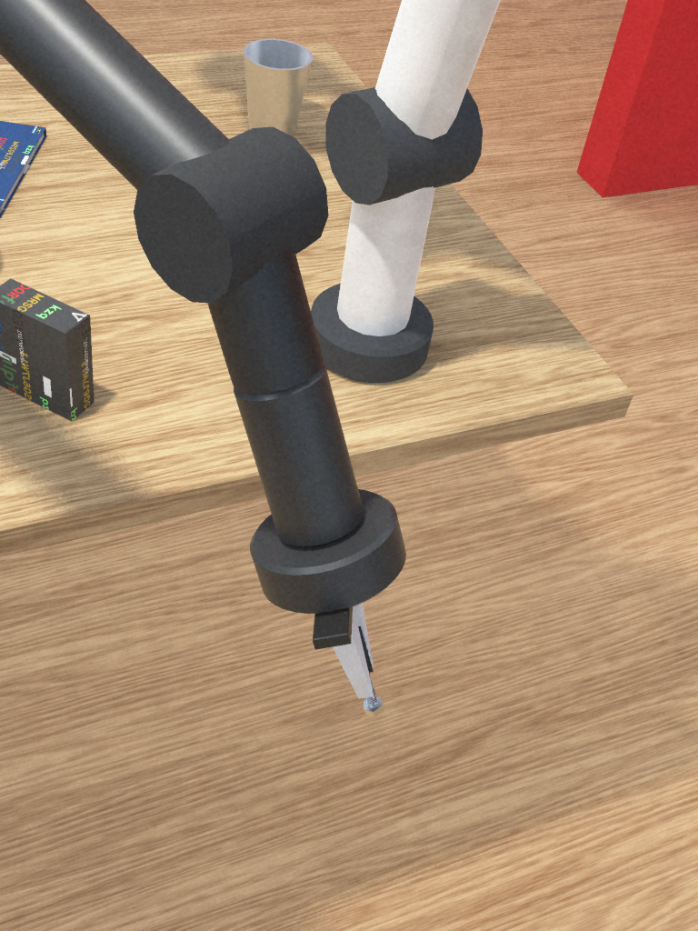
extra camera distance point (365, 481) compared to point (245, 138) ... 157.1 cm.
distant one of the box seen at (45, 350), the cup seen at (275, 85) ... The cup.
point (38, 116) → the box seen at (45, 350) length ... 46.2 cm.
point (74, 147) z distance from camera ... 113.1 cm.
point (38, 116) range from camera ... 116.6 cm.
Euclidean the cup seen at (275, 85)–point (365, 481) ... 97.1 cm.
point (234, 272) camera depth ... 41.8 cm.
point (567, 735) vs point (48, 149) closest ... Point (48, 149).
